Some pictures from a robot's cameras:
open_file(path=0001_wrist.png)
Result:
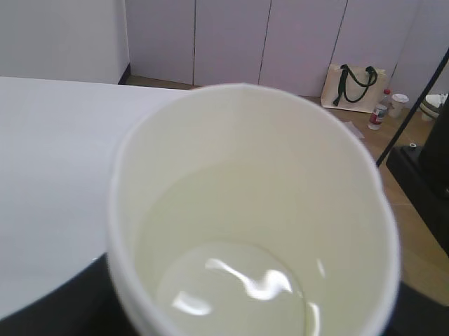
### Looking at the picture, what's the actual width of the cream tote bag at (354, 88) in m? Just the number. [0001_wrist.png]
0.36

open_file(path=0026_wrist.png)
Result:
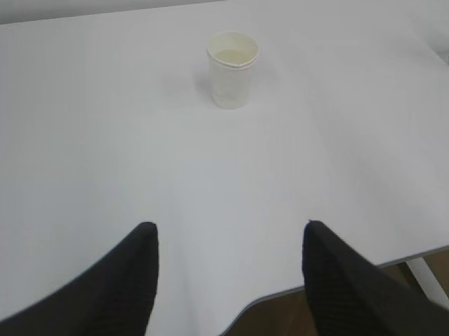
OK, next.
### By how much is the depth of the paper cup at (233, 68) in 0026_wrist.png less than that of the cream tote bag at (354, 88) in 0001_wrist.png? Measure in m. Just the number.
1.71

